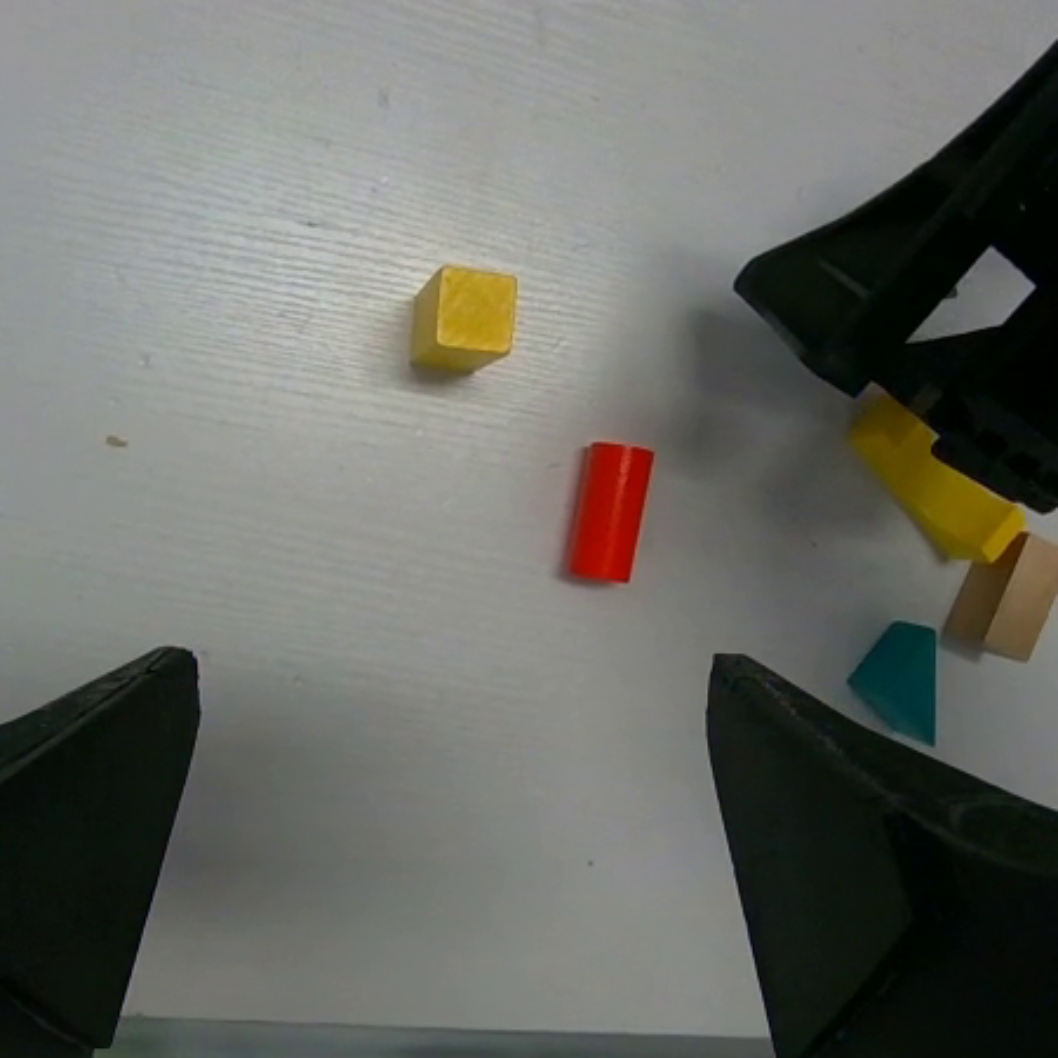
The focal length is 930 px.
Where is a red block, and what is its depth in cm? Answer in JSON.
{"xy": [617, 471], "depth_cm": 33.6}
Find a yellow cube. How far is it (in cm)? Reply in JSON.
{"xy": [464, 306], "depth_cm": 28.9}
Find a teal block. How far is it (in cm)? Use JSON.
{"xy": [892, 678], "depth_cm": 37.4}
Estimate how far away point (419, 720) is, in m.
0.351
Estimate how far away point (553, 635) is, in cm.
36.0
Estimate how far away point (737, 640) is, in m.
0.378
